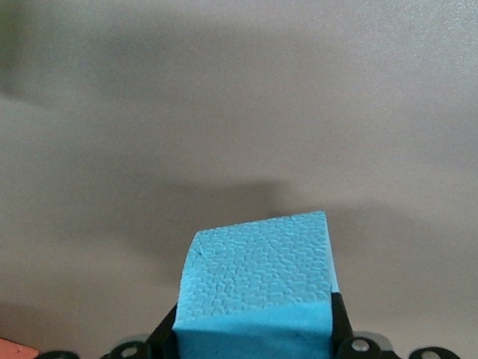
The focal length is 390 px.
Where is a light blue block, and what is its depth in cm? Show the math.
Pixel: (254, 326)
Edges: (177, 309), (331, 309)
Size in the image = 331 − 177 = 154 px
True size ≈ 4.9 cm
Depth = focal length × true size ÷ size in the image = 390 × 4.9 ÷ 154 = 12.4 cm
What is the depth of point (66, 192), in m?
0.230
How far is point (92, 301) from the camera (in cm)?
25.9
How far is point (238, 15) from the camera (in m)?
0.187
